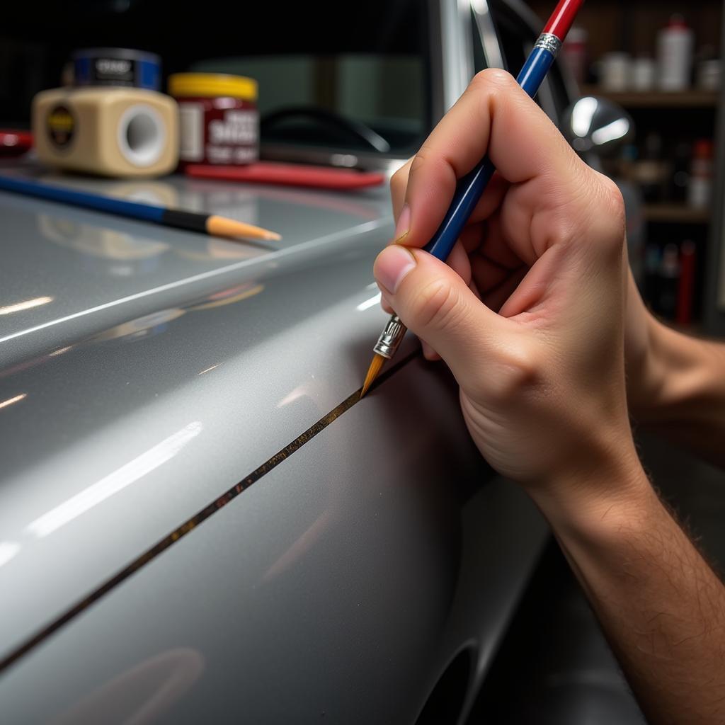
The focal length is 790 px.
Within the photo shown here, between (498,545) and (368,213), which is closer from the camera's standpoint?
(498,545)

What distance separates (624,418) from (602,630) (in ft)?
0.49

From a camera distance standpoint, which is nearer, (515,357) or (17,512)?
(17,512)

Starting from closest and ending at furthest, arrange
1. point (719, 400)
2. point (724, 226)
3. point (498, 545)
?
point (498, 545) < point (719, 400) < point (724, 226)

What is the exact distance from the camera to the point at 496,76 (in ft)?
1.46

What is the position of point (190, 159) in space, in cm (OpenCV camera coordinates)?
(-22, -26, 101)

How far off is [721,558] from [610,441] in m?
0.71

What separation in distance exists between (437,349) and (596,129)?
31.9 inches

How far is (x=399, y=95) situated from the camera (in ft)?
3.59

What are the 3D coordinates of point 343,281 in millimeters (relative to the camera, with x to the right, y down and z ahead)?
(-13, -53, 512)

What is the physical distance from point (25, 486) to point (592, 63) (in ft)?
11.7

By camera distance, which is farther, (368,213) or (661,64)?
(661,64)

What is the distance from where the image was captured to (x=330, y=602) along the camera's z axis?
13.9 inches

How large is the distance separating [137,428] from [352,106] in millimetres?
952

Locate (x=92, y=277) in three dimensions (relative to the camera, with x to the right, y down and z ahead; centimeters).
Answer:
(-16, -5, 48)

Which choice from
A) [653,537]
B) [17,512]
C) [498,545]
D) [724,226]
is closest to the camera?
[17,512]

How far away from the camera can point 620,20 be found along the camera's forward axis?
3.29m

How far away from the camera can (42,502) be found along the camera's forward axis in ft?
0.89

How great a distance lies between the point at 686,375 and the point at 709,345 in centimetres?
8

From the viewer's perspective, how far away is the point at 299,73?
4.14 ft

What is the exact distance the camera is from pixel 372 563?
384mm

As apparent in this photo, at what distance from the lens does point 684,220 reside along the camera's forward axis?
3.12 m

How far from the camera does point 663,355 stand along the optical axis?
75 centimetres
